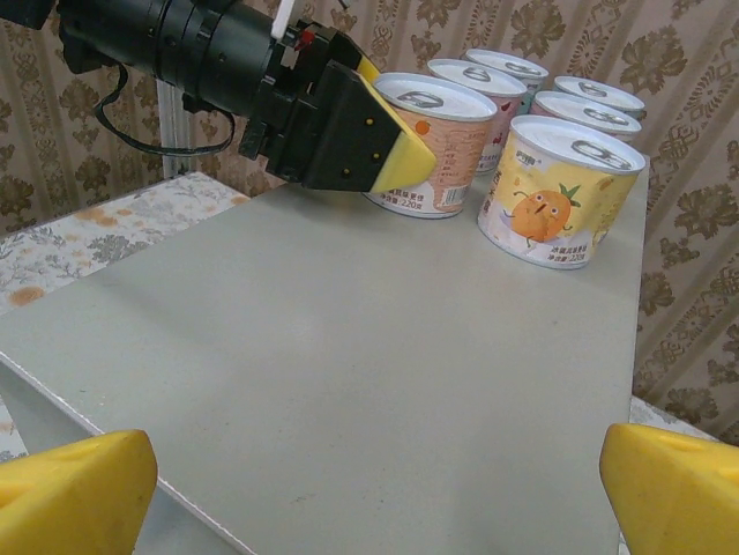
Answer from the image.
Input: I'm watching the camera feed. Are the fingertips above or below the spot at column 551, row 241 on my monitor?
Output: The fingertips appear below the spot at column 551, row 241 in the picture.
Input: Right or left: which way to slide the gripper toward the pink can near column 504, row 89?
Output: That's right.
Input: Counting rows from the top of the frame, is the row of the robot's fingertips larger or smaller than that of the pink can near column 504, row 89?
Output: The row number is larger for the robot's fingertips.
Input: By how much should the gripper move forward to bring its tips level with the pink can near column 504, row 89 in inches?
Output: About 10.6 inches along the axis.
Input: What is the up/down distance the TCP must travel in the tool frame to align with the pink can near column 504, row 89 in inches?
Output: A correction of 2.3 inches up.
